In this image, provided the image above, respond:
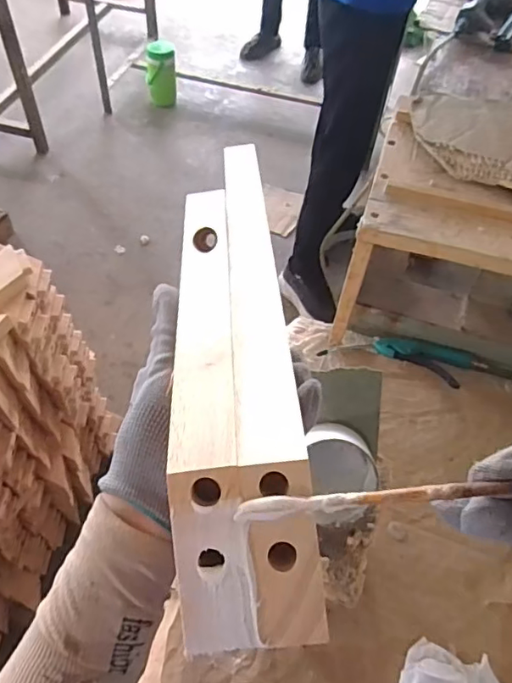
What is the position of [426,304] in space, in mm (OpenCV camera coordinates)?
(267, -57, 852)

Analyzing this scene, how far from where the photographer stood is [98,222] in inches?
82.28

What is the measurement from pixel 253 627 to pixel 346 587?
1.031ft

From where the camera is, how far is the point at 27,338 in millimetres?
857

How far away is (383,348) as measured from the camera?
84.8cm

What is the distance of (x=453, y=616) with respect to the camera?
619 mm

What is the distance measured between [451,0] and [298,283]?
34.83 inches

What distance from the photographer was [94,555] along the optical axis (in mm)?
267

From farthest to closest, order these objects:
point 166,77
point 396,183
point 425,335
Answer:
point 166,77
point 425,335
point 396,183

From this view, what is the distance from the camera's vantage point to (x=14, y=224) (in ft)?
6.923

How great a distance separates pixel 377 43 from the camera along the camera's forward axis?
144.4cm

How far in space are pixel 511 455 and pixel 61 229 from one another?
2.139 metres

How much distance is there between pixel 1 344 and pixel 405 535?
2.098 ft

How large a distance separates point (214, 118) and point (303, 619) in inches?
108.00

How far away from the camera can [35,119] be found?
92.78 inches

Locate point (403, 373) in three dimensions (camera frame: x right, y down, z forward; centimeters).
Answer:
(22.2, 4.9, 81.6)

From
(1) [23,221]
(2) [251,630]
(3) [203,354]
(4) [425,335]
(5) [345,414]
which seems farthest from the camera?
(1) [23,221]

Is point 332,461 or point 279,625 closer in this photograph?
point 279,625

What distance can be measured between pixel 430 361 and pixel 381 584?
0.347 meters

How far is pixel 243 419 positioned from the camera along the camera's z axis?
9.15 inches

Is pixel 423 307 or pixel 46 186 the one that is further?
pixel 46 186

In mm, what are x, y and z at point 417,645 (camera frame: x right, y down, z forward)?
(178, 335, 581)

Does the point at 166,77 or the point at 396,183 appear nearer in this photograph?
the point at 396,183
